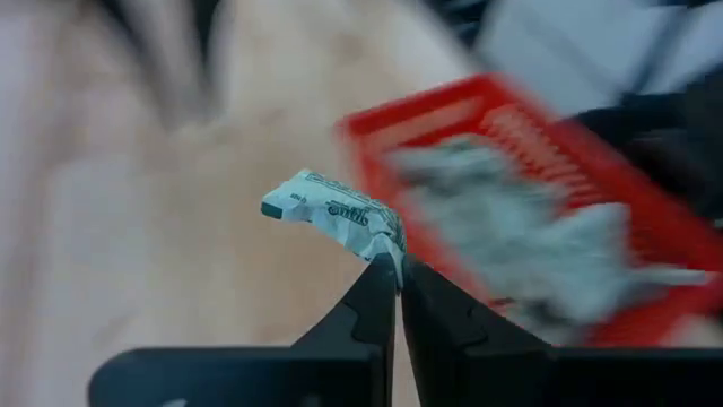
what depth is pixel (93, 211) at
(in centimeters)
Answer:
19.8 centimeters.
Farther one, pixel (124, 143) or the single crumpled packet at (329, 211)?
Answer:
Pixel (124, 143).
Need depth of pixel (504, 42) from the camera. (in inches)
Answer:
72.0 inches.
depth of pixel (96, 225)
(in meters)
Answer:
0.194 meters.
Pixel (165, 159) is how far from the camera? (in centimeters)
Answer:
22.5 centimeters.
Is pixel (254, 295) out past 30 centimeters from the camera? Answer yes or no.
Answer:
No.
